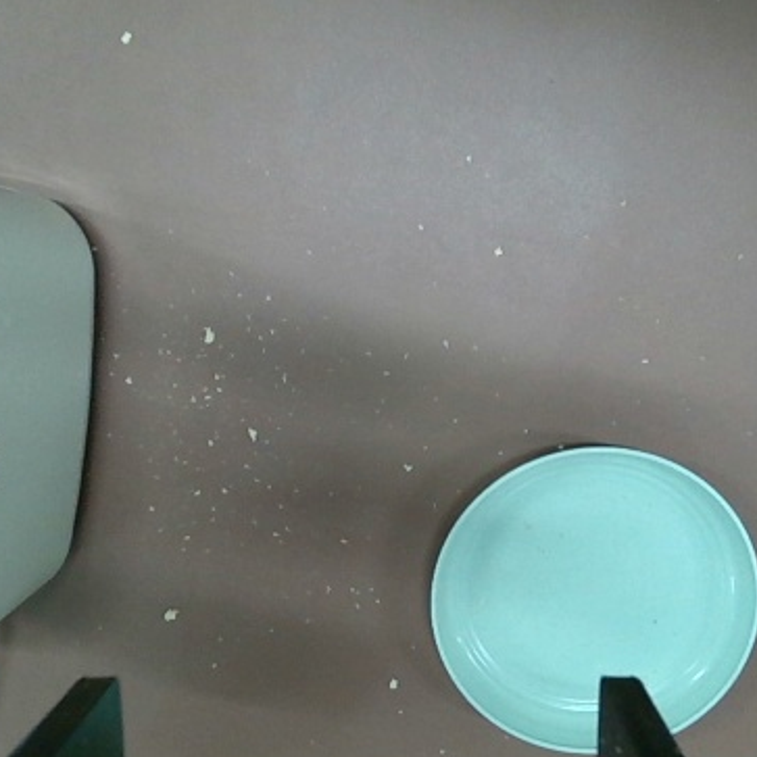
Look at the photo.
Rotate the picture 90 degrees clockwise: which edge, bottom or top, is the blue plate @ [599, 562] now closer to? bottom
Suppose the image is cut down the middle and the two halves trade places. Would the blue plate @ [599, 562] then sit in the left-hand half? yes
